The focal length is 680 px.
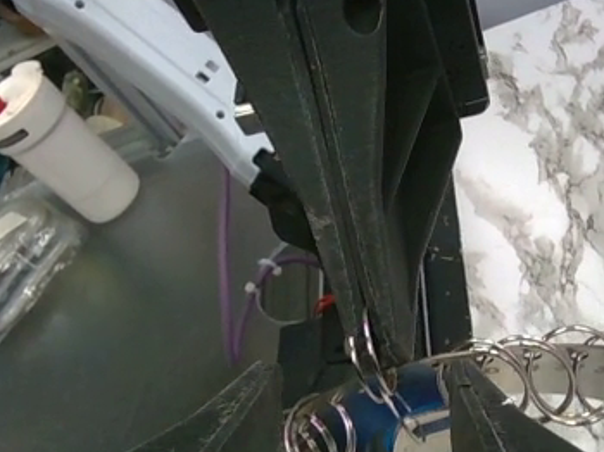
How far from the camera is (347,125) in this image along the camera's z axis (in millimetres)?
153

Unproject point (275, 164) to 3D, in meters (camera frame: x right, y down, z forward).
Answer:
(-0.017, -0.040, 0.469)

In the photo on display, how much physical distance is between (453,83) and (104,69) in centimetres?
64.2

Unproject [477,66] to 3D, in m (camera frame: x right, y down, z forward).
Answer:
(0.049, -0.045, 0.190)

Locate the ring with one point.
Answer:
[366,356]

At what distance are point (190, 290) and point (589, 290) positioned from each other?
373 millimetres

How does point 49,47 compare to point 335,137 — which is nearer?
point 335,137

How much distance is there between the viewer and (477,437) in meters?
0.096

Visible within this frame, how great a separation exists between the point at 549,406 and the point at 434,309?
0.369m

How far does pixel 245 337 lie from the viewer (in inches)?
23.29

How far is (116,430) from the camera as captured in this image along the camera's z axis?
60.1 cm

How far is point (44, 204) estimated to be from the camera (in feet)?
2.685

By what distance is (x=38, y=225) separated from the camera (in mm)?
774

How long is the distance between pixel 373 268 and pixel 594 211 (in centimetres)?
39.8

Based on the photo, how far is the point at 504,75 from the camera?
25.19 inches

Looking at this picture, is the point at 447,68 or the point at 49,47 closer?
the point at 447,68

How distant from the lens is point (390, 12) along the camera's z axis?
17.1 centimetres

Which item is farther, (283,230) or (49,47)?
(49,47)
